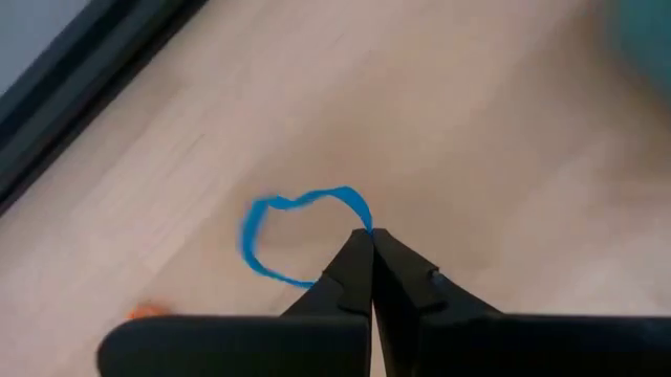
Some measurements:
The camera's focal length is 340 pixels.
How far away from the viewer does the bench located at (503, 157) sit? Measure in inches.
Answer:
6.0 inches.
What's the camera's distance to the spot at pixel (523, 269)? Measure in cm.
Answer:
15.9 centimetres.
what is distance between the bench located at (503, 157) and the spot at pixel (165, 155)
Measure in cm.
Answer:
15.1 centimetres.
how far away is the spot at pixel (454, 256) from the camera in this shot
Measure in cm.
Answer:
15.7 centimetres.
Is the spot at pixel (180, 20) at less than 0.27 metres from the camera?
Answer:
Yes.
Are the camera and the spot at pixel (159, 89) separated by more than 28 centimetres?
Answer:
No.
